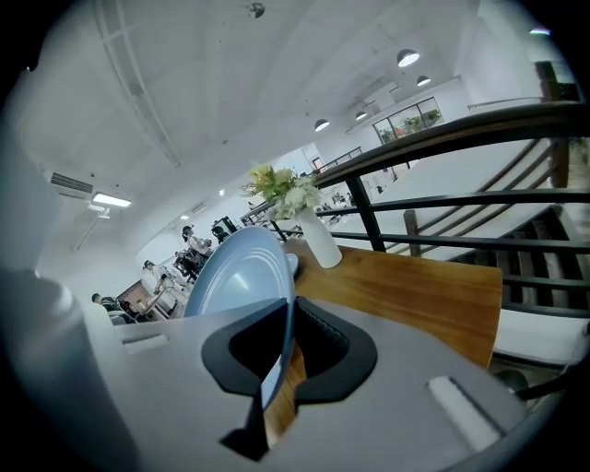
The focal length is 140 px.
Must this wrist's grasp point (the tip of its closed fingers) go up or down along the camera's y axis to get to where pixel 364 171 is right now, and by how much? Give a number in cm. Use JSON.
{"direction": "up", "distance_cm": 28.5}

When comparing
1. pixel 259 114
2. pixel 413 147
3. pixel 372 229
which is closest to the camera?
pixel 413 147

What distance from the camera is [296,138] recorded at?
14.760ft

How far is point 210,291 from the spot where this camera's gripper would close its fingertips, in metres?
0.18

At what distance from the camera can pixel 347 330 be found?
2.36 inches

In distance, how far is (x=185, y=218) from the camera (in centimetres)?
380.0

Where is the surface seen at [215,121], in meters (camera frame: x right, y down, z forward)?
(-2.084, -2.785, 2.694)

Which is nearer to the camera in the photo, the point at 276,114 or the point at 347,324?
the point at 347,324

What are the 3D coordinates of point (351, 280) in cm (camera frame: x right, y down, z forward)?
(16.6, 15.4, 39.0)

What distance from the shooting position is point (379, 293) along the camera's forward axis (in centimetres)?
30.1

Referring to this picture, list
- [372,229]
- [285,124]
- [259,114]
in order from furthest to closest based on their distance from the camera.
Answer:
[285,124]
[259,114]
[372,229]

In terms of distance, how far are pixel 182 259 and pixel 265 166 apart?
13.588 ft

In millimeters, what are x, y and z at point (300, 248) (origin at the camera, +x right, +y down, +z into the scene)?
(18, 104, 776)

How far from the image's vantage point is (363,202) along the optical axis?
0.60 m

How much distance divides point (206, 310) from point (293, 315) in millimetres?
179

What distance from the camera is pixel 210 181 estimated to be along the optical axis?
3.71 m

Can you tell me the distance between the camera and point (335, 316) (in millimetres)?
75

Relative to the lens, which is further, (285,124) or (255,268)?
(285,124)

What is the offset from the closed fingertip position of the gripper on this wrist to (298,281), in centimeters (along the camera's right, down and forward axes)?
(1.3, 15.2, 42.3)

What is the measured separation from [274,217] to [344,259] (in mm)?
295

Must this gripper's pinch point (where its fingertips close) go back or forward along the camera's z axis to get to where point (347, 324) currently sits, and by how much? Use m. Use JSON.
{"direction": "back", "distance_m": 0.041}

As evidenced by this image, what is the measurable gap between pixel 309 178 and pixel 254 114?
4.59m

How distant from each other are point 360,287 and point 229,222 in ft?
10.37

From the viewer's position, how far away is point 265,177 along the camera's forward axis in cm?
38.8

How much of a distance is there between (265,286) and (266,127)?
506.4 cm

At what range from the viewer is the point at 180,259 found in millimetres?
3102

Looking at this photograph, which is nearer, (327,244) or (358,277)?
(358,277)
